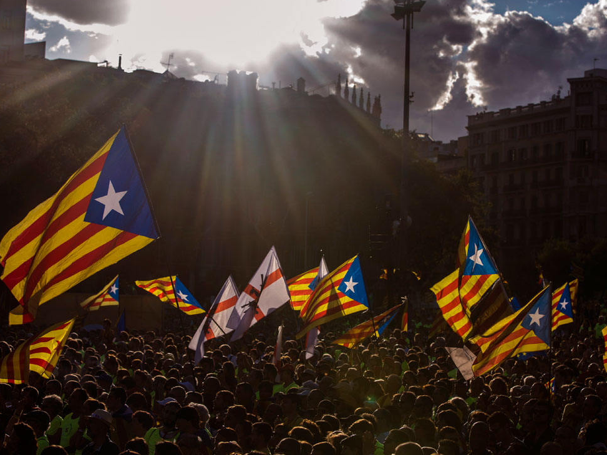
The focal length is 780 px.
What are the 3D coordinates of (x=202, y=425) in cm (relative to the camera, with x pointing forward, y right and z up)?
(762, -98, -193)

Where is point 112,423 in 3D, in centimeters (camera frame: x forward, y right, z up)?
(738, -180, -185)

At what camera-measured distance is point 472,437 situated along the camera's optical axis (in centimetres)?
627

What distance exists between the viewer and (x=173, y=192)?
4680 cm

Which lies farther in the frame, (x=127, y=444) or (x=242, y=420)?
(x=242, y=420)

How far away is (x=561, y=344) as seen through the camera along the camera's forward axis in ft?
58.6

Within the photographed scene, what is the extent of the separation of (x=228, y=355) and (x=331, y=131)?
139ft

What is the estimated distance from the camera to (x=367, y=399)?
9.55 m

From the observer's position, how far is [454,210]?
47386 millimetres

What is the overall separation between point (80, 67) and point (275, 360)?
186 ft

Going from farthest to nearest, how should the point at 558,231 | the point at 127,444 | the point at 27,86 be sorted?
the point at 558,231, the point at 27,86, the point at 127,444

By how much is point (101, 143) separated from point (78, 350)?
2105 centimetres

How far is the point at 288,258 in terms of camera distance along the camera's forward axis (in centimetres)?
5370

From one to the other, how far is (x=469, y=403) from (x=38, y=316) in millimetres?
21725

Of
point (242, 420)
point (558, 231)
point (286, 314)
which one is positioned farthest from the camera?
point (558, 231)

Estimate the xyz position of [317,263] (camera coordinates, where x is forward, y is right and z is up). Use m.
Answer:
(55.02, 1.01, -2.53)

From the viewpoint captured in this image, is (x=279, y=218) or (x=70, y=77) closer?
(x=70, y=77)

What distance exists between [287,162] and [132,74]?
81.4 ft

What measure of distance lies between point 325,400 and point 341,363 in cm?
511

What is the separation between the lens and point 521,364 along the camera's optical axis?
13.6m

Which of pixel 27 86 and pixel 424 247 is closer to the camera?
pixel 27 86

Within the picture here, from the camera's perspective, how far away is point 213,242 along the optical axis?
5653 centimetres

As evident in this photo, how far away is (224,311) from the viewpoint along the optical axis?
14429 millimetres
